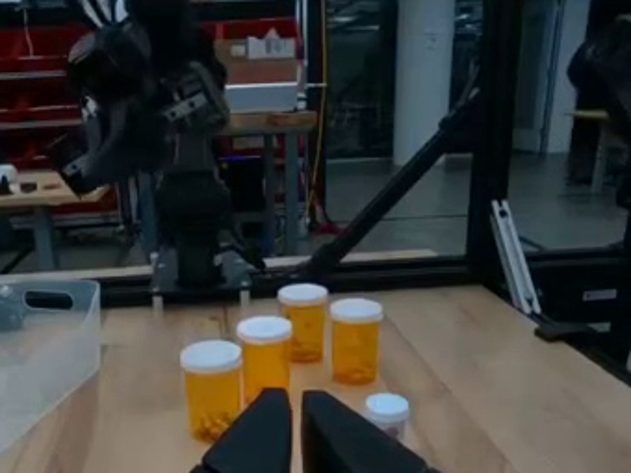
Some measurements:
In order to align with the white cap near (210,357), should the arm translate left or right?
left
how far do I still have to push forward to be even with the white cap near (210,357)
In meters, please.
approximately 0.308 m
